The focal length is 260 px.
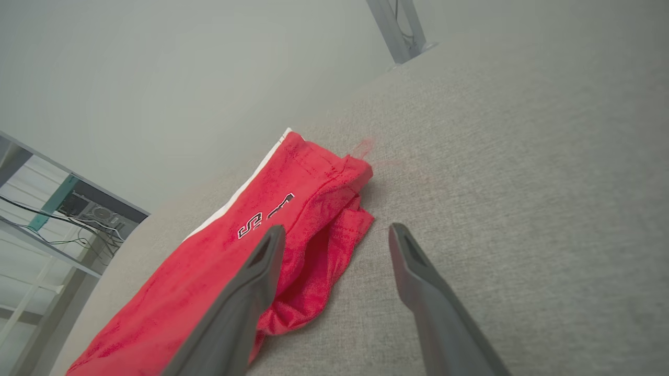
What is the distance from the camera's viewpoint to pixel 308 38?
496 millimetres

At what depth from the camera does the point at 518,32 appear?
0.186 m

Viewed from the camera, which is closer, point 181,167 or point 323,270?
point 323,270

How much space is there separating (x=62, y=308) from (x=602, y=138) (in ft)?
7.924

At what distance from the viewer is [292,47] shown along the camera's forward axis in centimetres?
50.8

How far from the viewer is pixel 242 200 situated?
231mm

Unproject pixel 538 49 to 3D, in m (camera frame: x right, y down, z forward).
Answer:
(0.134, -0.106, 0.162)

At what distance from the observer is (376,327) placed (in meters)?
0.122

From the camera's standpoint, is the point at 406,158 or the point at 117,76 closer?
the point at 406,158

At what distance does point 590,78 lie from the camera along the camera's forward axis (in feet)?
0.423

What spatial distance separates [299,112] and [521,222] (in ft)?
1.906

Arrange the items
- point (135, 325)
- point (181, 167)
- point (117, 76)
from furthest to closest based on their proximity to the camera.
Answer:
point (181, 167) → point (117, 76) → point (135, 325)

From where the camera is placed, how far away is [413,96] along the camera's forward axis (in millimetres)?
211

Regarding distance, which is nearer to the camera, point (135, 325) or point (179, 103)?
point (135, 325)

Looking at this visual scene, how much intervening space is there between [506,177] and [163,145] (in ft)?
2.696

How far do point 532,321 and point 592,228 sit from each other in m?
0.043

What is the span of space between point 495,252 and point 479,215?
2.0 cm

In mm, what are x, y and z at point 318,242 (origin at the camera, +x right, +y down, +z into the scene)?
(-10, 19, 155)

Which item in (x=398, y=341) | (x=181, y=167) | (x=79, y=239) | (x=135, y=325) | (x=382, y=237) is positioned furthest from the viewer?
(x=79, y=239)

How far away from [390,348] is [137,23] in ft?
2.279

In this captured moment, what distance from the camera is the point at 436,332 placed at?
63 mm

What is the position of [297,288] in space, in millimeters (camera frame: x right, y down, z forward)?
(-21, 44, 144)

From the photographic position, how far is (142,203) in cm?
89.8
